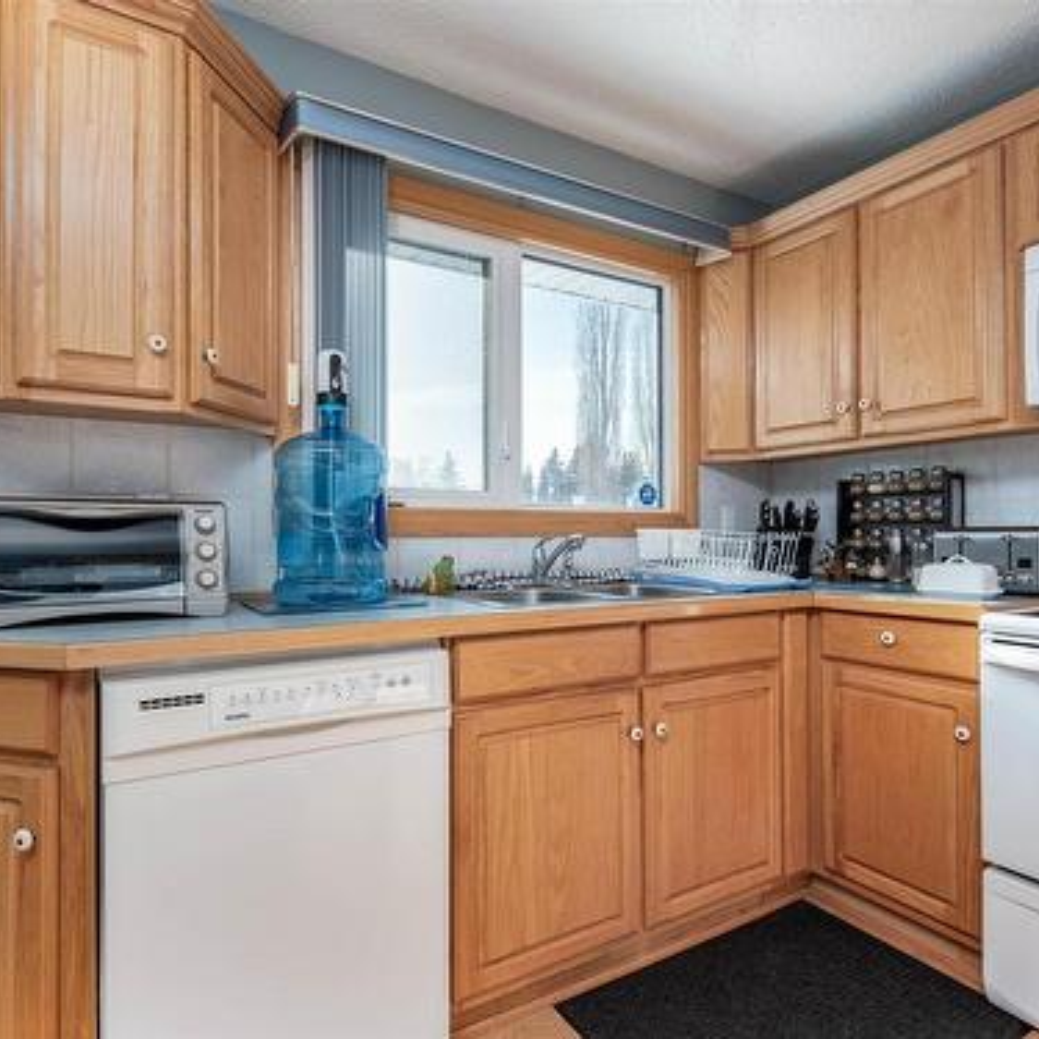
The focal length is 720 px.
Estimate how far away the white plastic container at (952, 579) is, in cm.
194.9
